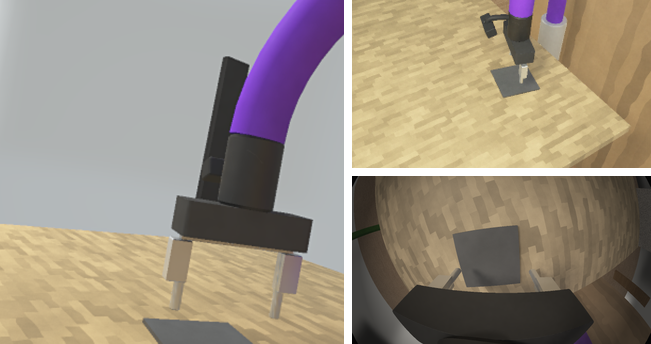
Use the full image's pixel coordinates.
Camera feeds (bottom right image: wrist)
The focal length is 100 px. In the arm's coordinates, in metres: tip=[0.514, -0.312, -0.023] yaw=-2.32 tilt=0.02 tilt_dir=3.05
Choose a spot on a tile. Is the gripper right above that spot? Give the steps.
Tile: at (489, 256)
Where the gripper would land: (495, 262)
Offset right in the image ≈ -0.010 m
Offset up in the image ≈ 0.011 m
Image right, in the arm's axes = (cos(yaw), sin(yaw)) = (cos(-2.32), sin(-2.32)) = (-0.681, -0.732)
Image up, in the arm's axes = (-sin(yaw), cos(yaw)) = (0.732, -0.681)
Move = offset right * image right + offset up * image up = -0.010 * (-0.681, -0.732) + 0.011 * (0.732, -0.681) = (0.015, 0.000) m
New position = tip + move = (0.514, -0.312) + (0.015, 0.000) = (0.529, -0.312) m
Length of the move = sqrt(0.015^2 + 0.000^2) = 0.015 m
Lined up (within 0.02 m)? 0.015 < 0.02, so yes
